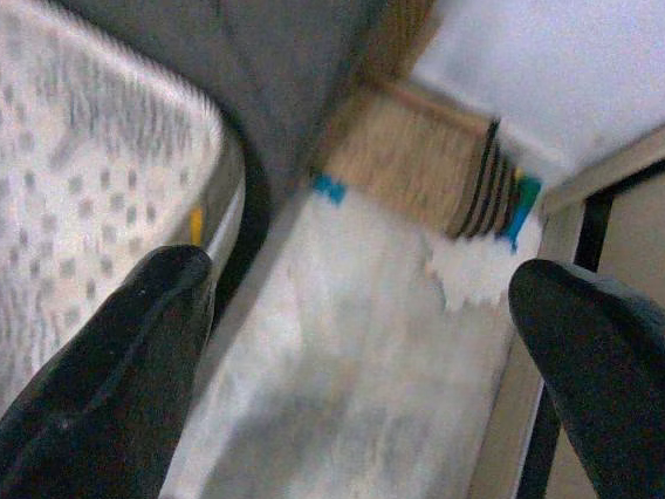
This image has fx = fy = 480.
(1) How far does the camera sit from the spot at pixel (336, 411) (centimetres)? Answer in a sentence.
Solution: The estimated depth of the spot at pixel (336, 411) from the camera is 70.5 cm.
(2) Looking at this photo, would you say the spot at pixel (157, 197) is nearer to the camera than the spot at pixel (271, 253)?
Solution: Yes
(3) Figure out the depth difference between the spot at pixel (412, 318) and the closer spot at pixel (88, 457)
In centimetres, please. Answer in a sentence.
Solution: Relative to the camera, the spot at pixel (412, 318) is deeper than the spot at pixel (88, 457) by 71.0 cm.
(4) Could you figure out which of the spot at pixel (644, 334) and the spot at pixel (383, 416) is farther away? Answer in a sentence.
Solution: Of the spot at pixel (644, 334) and the spot at pixel (383, 416), the more distant from the viewpoint is the spot at pixel (383, 416).
